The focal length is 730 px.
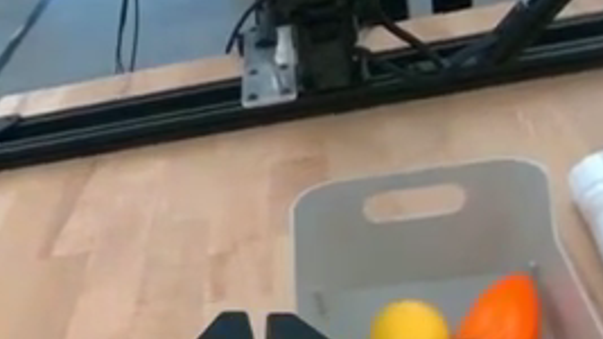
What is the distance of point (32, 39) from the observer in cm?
362.7

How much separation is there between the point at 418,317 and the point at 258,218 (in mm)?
194

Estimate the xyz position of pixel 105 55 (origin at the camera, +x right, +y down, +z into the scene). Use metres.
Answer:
(-0.899, -0.520, 3.285)

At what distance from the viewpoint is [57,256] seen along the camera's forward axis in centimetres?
54.9

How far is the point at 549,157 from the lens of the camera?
566 millimetres

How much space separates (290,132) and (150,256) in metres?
0.189

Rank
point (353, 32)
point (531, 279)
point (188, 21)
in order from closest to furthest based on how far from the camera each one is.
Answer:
point (531, 279), point (353, 32), point (188, 21)

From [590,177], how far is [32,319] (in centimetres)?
38.1

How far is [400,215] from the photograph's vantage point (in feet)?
1.497

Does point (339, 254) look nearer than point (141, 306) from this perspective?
Yes

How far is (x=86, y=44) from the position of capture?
3.434m

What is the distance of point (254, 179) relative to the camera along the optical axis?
60.2cm

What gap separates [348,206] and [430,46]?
0.323 m

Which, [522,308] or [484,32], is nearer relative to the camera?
[522,308]

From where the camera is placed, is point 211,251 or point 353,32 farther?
point 353,32

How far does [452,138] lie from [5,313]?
37.0 centimetres

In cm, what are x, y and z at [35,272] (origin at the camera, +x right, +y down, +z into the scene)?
(-20.5, 7.9, 53.6)

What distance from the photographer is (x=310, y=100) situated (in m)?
0.669

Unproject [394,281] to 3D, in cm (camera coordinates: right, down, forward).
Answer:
(5.5, 6.9, 45.5)

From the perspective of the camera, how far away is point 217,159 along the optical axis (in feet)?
2.089

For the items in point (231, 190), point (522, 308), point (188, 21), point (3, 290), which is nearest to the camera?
point (522, 308)

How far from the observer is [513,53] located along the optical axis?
0.659 m

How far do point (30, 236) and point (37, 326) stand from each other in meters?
0.117
